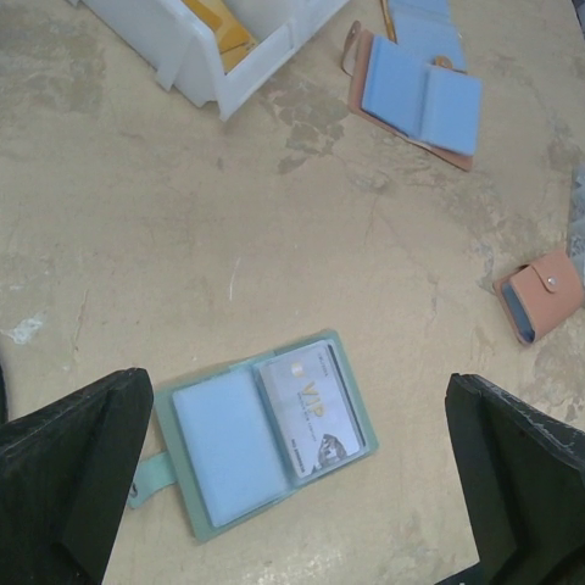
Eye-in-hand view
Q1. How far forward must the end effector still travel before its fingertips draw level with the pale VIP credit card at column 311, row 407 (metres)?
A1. 0.122 m

